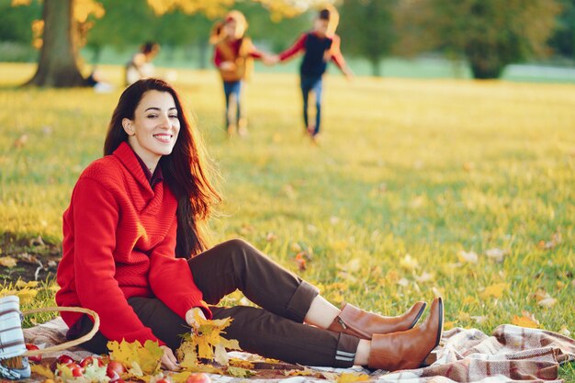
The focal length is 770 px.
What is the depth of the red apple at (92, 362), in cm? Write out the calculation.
Endpoints: (80, 364), (104, 364)
Actual size ≈ 9.1 cm
Apparent size = 104 - 80 = 24 px
Distance = focal length * actual size / apparent size = 770 * 9.1 / 24 = 292.0 cm
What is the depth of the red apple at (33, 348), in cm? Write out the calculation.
Endpoints: (32, 343), (35, 362)
Actual size ≈ 7.8 cm
Apparent size = sqrt((35 - 32)^2 + (362 - 343)^2) = 19 px
Distance = focal length * actual size / apparent size = 770 * 7.8 / 19 = 316.1 cm
